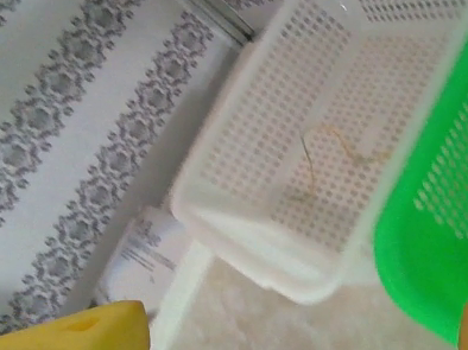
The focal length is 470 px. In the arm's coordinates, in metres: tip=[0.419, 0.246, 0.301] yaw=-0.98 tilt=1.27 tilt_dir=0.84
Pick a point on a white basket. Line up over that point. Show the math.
White basket: at (278, 258)
Where the gripper would land: below the picture
Error right in the picture ≈ -0.182 m
Error up in the picture ≈ 0.159 m
Picture right, in the arm's axes = (cos(yaw), sin(yaw)) = (cos(-0.98), sin(-0.98)) = (0.557, -0.830)
Picture up, in the arm's axes = (-sin(yaw), cos(yaw)) = (0.830, 0.557)
Move = error right * picture right + error up * picture up = -0.182 * (0.557, -0.830) + 0.159 * (0.830, 0.557) = (0.031, 0.240) m
New position = tip + move = (0.419, 0.246) + (0.031, 0.240) = (0.450, 0.486) m
Length of the move = sqrt(0.031^2 + 0.240^2) = 0.242 m
Lined up before moving (within 0.02 m)? 0.242 >= 0.02, so no
